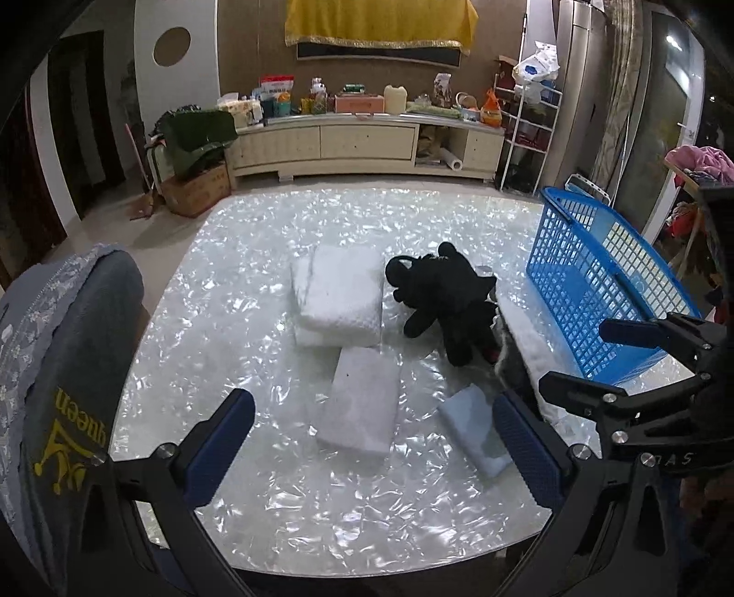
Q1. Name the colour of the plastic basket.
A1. Blue

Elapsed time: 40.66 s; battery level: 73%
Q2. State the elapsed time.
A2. 40.66 s

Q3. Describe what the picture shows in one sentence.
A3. Robot grippers reach over a shiny table holding folded cloths, a black plush toy and a plastic basket, with a long low cabinet in the room behind.

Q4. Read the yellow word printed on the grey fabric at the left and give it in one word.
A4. queen

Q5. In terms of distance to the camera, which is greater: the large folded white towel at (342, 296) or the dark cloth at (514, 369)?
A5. The large folded white towel.

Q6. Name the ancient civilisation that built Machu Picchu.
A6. The Inca

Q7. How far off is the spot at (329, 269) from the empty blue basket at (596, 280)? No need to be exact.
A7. 293 millimeters.

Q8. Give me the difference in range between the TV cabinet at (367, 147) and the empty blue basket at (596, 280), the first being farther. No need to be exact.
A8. 1214 millimeters.

